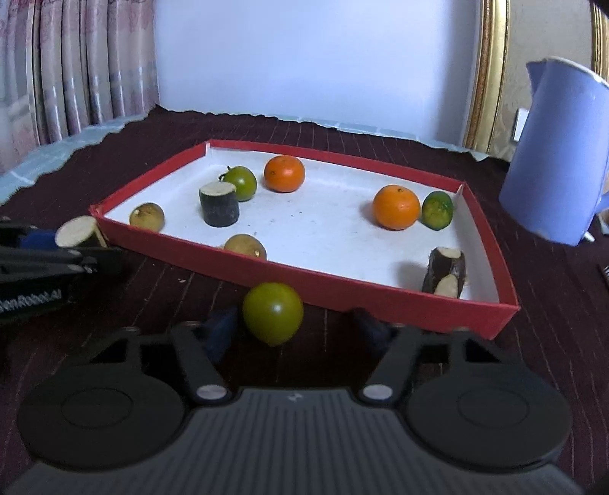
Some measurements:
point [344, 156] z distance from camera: 30.0 cm
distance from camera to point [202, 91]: 95.8 cm
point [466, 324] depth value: 14.2 cm
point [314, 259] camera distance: 20.8 cm
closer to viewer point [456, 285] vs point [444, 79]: point [456, 285]
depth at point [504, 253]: 22.3 cm
